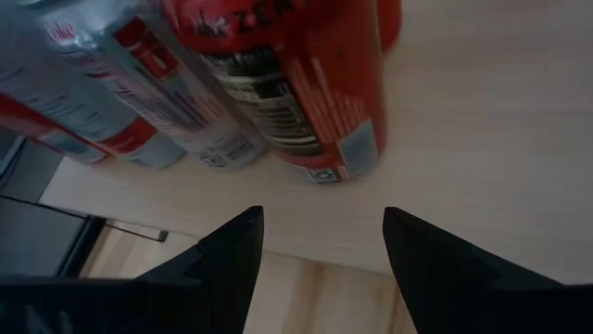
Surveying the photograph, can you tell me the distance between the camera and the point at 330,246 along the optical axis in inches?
6.21

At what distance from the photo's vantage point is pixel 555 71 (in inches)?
6.22

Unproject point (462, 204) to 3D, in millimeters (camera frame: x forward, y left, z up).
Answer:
(147, -81, -17)

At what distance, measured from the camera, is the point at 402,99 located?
182mm

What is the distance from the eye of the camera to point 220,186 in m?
0.20

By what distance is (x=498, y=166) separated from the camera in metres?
0.15

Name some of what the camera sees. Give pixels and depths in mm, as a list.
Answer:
- red can (306, 83): 90 mm

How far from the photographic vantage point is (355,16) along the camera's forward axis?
3.30 inches

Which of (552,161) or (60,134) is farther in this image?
(60,134)

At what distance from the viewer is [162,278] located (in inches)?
2.21

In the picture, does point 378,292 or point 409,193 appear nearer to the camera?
point 409,193

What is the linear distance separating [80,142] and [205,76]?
0.14 metres

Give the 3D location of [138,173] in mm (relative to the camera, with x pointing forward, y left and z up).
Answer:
(226, 121, -3)

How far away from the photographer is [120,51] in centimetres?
10.3

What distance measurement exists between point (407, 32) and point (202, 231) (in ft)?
0.61

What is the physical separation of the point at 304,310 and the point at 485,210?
204 millimetres

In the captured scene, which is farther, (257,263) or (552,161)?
(552,161)

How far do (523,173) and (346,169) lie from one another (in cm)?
8.6
